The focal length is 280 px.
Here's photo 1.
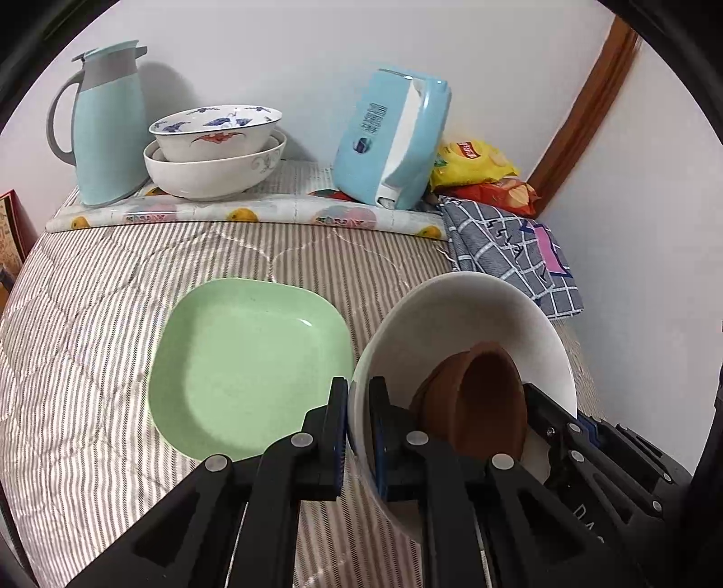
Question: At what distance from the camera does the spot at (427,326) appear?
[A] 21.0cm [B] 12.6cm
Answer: [B]

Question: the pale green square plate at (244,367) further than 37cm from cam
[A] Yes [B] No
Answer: [B]

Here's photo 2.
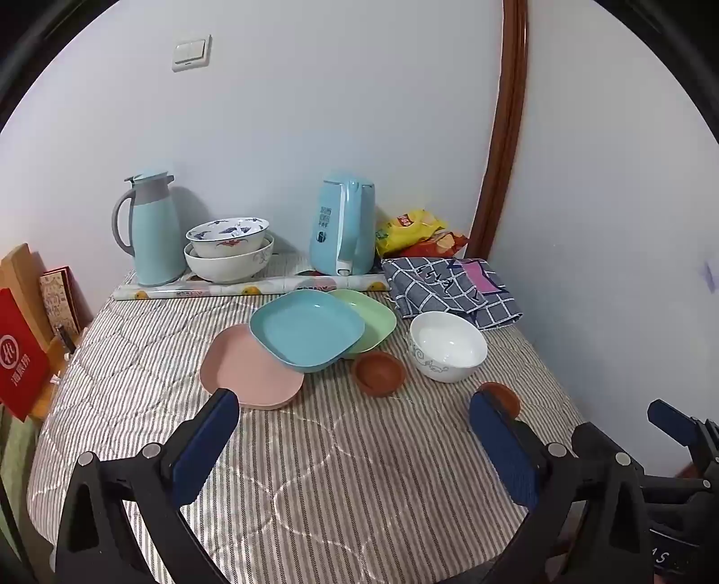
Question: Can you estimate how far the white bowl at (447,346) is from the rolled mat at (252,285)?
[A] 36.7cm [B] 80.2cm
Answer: [A]

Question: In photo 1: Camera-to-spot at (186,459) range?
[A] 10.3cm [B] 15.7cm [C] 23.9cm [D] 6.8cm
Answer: [B]

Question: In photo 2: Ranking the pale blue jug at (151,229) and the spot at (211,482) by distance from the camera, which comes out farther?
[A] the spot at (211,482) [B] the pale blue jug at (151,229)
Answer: [B]

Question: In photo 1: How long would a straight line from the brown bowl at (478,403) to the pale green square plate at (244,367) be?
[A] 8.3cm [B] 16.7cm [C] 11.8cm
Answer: [B]

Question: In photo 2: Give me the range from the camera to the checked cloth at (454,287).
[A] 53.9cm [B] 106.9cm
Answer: [A]

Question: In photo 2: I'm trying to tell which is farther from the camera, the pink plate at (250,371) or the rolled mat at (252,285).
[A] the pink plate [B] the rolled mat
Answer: [B]

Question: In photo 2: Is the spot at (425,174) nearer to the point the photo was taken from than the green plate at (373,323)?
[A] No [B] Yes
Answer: [A]

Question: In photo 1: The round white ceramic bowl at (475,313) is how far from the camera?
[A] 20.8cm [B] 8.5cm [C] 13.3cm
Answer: [C]

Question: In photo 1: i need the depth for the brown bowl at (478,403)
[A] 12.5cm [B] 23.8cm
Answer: [A]

